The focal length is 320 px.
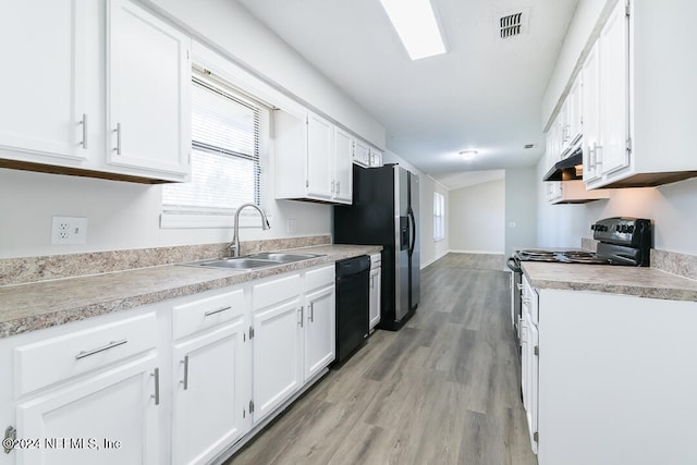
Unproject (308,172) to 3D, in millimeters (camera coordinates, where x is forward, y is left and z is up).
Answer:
(2809, 352, 530)

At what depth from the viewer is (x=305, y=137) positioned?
2.80 m

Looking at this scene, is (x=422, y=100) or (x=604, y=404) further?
(x=422, y=100)

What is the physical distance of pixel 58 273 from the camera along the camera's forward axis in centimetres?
137

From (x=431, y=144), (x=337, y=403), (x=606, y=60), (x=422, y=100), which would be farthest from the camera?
(x=431, y=144)

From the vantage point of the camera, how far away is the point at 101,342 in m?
1.01

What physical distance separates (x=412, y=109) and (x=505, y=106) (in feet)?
3.62

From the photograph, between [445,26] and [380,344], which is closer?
[445,26]

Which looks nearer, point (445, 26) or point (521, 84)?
point (445, 26)

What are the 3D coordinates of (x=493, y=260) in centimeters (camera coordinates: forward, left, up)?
(930, -426, -83)

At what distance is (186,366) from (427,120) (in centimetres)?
403

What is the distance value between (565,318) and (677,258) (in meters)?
0.66

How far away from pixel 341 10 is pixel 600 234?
2402 millimetres

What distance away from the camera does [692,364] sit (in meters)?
1.19

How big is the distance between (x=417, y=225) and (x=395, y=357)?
1.78 metres

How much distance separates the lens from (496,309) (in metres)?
4.22

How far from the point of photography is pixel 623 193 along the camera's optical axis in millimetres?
2234

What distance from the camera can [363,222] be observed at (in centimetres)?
356

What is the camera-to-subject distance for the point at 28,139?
42.8 inches

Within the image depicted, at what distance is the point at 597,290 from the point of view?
133cm

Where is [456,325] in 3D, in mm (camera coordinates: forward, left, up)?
(3625, -1238, -1057)

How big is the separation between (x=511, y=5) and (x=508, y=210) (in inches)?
258

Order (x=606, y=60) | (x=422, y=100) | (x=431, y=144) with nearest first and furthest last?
(x=606, y=60)
(x=422, y=100)
(x=431, y=144)
